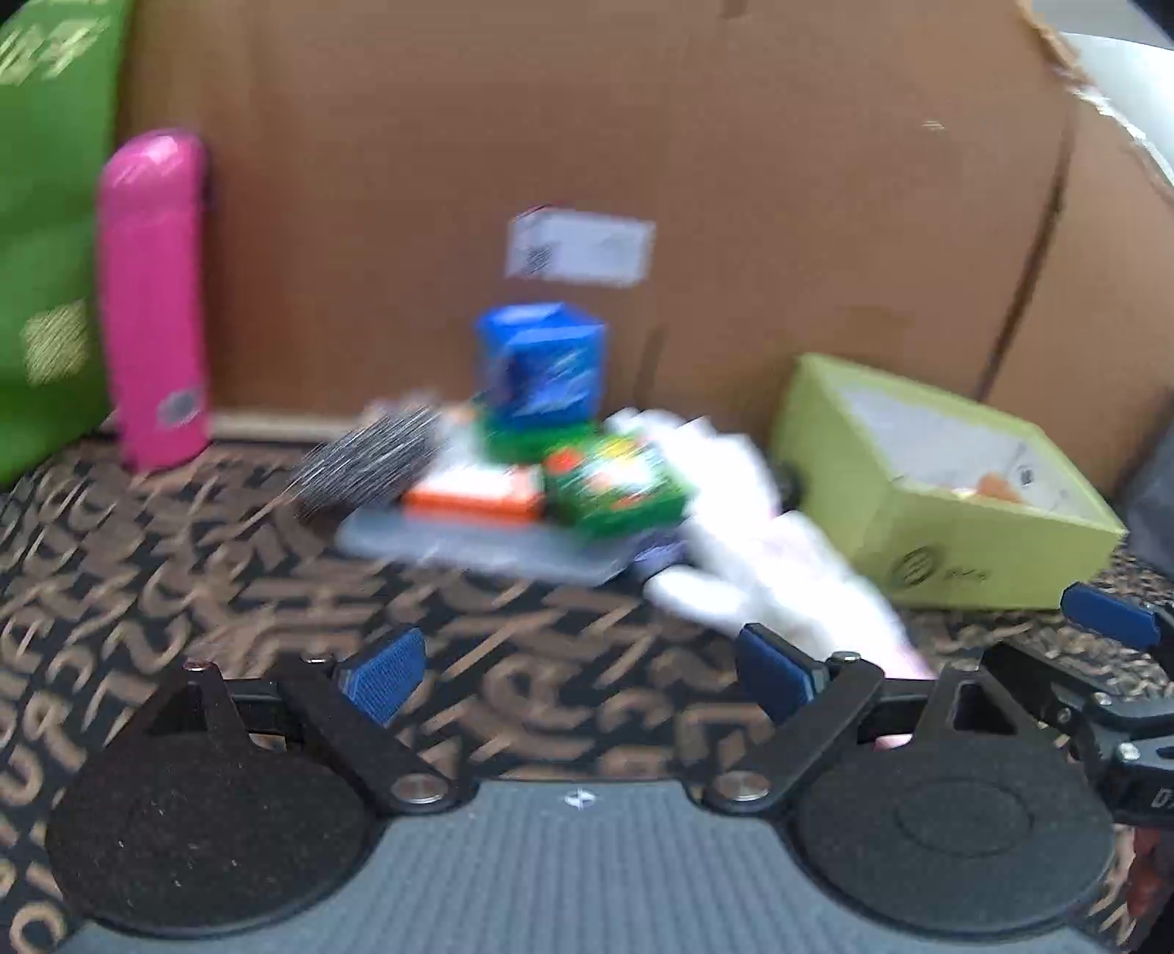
Q: How far should the jaws open to grab the blue box at (540, 352)? Give it in centimetres.
A: 6.5 centimetres
Q: Using depth, how far is the green cardboard box at (988, 558) from the pink bottle at (161, 319)? Give it in centimetres.
A: 50.5 centimetres
Q: Which sits in front relative to the camera, the green cardboard box at (988, 558) or the patterned cloth?
A: the patterned cloth
